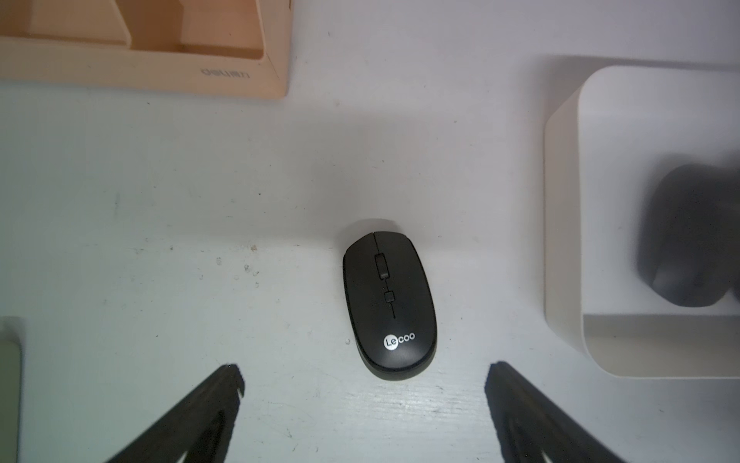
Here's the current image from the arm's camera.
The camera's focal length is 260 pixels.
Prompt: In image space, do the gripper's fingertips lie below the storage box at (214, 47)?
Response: Yes.

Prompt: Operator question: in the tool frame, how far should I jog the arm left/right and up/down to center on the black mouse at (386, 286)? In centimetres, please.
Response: Right by 1.4 centimetres, down by 2.4 centimetres.

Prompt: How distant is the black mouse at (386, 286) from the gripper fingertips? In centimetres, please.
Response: 8.3 centimetres.

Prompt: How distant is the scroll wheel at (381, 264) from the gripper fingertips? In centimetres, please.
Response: 8.7 centimetres.

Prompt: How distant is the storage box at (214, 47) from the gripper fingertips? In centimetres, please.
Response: 23.9 centimetres.

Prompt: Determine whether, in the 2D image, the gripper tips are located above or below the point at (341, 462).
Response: Above.

